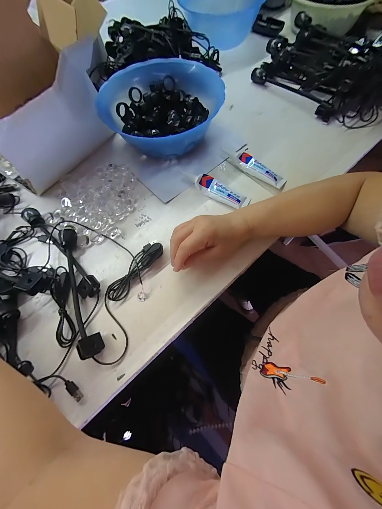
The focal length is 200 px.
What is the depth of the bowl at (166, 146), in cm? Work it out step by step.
Edge pixels: (95, 99), (225, 99)
True size ~ 27.5 cm
Apparent size = 225 - 95 = 130 px
Distance = focal length * true size / apparent size = 200 * 27.5 / 130 = 42.3 cm
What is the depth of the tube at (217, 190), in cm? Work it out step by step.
Edge pixels: (184, 172), (242, 206)
True size ~ 13.2 cm
Apparent size = sqrt((242 - 184)**2 + (206 - 172)**2) = 67 px
Distance = focal length * true size / apparent size = 200 * 13.2 / 67 = 39.4 cm
